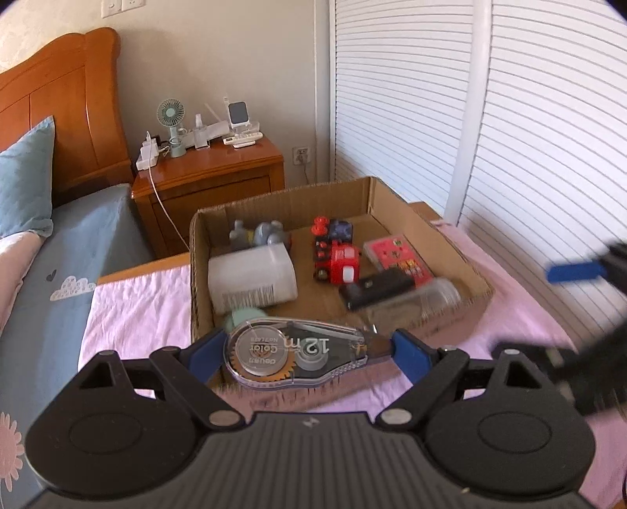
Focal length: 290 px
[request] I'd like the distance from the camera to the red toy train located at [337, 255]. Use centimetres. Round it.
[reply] It's about 30 centimetres away.
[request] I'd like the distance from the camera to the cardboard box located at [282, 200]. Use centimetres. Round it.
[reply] It's about 37 centimetres away.
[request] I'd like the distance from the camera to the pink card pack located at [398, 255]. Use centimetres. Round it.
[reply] It's about 32 centimetres away.
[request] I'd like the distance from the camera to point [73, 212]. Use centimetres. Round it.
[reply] It's about 68 centimetres away.
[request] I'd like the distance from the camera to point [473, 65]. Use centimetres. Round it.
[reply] It's about 42 centimetres away.
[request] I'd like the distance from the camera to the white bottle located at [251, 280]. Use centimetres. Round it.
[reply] It's about 27 centimetres away.
